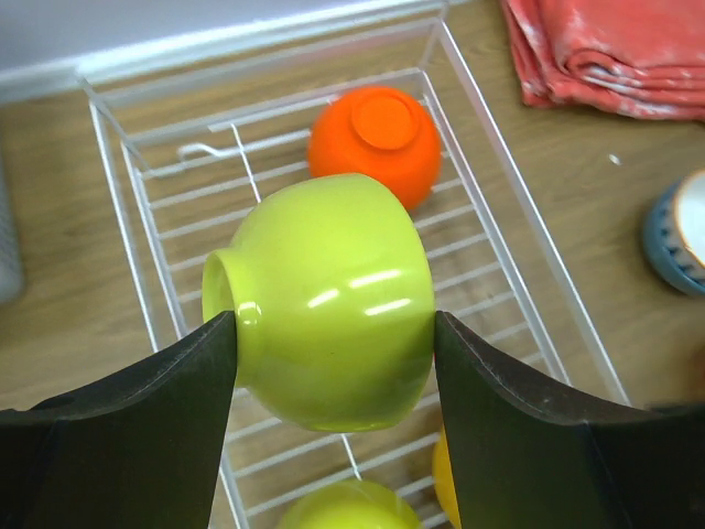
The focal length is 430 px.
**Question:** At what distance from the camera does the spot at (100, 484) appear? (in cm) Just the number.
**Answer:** 6.7

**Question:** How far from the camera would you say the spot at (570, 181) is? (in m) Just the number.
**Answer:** 0.431

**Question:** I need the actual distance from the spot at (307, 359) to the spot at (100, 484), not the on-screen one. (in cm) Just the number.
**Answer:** 7.4

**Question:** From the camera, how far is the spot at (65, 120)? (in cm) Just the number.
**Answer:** 39.3

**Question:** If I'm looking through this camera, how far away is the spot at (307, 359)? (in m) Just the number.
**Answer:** 0.137

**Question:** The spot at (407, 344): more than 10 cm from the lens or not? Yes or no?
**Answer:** Yes

